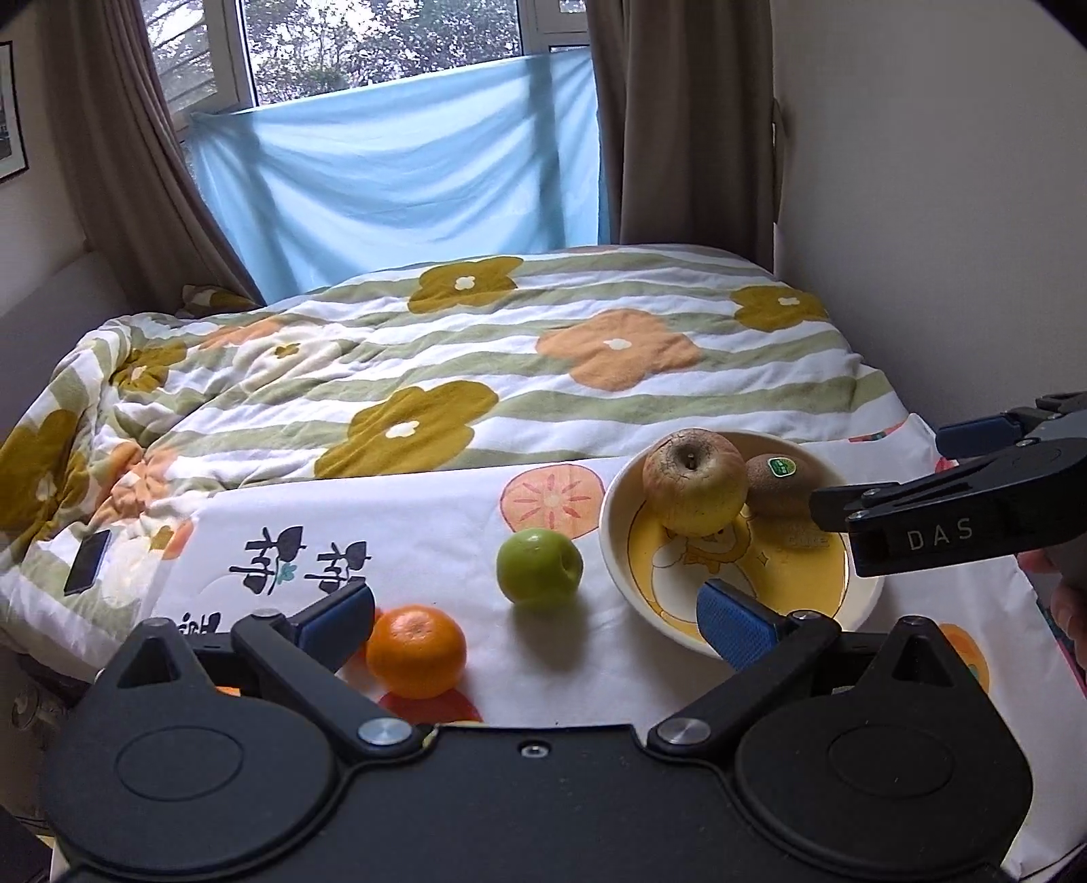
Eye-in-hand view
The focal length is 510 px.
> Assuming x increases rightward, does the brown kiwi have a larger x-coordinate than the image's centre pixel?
Yes
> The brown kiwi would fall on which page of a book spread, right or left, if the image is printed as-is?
Right
